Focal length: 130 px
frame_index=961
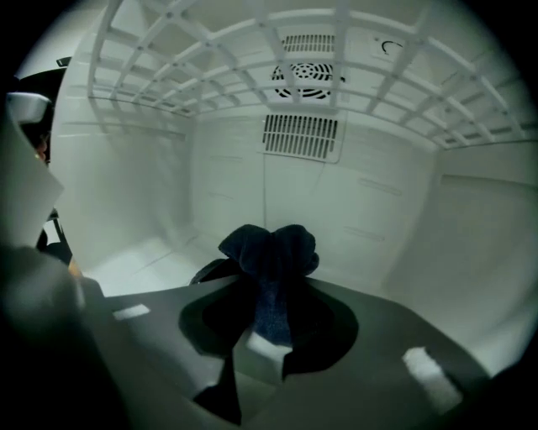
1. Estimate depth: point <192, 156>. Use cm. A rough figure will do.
19
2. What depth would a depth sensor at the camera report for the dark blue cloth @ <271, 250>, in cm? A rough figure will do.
9
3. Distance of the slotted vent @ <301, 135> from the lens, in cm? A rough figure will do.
14
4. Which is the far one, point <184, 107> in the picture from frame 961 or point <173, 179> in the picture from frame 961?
point <173, 179> in the picture from frame 961
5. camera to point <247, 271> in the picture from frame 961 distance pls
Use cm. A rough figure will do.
9
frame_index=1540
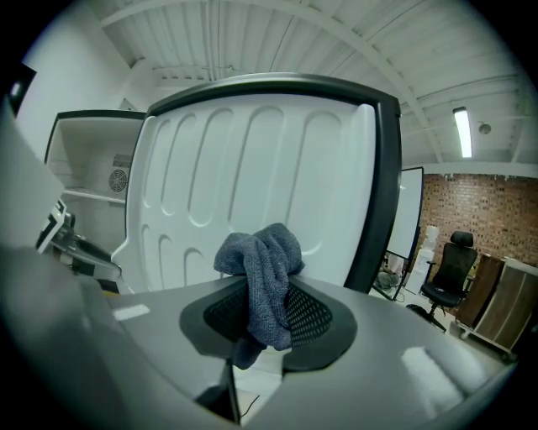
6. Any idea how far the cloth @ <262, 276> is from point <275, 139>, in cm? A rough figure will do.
13
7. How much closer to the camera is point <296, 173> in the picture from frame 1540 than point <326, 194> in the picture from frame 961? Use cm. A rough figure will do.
3
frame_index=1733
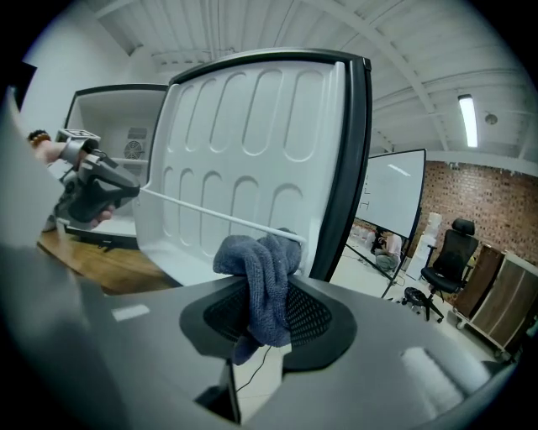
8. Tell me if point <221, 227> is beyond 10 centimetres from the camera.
Yes
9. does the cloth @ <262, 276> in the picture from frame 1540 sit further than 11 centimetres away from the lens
No
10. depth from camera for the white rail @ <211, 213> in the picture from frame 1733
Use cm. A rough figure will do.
20
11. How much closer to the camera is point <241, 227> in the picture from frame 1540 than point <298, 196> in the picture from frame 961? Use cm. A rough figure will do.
3
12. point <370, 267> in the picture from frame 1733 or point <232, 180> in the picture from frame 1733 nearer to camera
point <232, 180> in the picture from frame 1733
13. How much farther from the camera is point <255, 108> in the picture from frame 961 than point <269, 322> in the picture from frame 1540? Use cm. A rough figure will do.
7
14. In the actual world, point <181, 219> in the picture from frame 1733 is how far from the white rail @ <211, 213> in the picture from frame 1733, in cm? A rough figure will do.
9
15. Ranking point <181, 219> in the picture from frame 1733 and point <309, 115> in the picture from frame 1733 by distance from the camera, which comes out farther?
point <181, 219> in the picture from frame 1733
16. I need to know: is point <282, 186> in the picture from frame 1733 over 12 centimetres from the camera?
Yes
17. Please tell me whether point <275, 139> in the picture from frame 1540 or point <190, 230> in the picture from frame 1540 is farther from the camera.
point <190, 230> in the picture from frame 1540
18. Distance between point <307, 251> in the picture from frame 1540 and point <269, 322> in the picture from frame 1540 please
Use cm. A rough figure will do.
7
